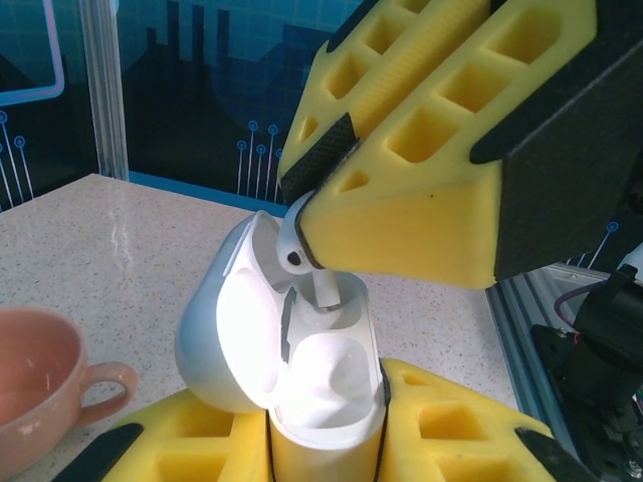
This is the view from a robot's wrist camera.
What's the difference between how far the surface at (191, 149) is and how far the charging case at (301, 372) is from the camera? Tell me briefly. Answer: My estimate is 65.7 cm.
What's the length of the vector from the surface at (191, 149) to the charging case at (301, 372)? Tell me briefly. Answer: approx 72.6 cm
please estimate depth for the earbud at (299, 256)
Tell me briefly. Answer: The depth is 8.4 cm.
Figure out the depth difference between the surface at (595, 269) and the closer surface at (237, 460)
Tell me briefly. Answer: Around 62.1 cm, I think.
So how far away from us is the surface at (284, 377) in this picture? Tell me briefly. Answer: Depth: 7.2 cm.
What's the distance to the surface at (410, 394) from the camera position? Tell me briefly. Answer: Roughly 7.0 cm.
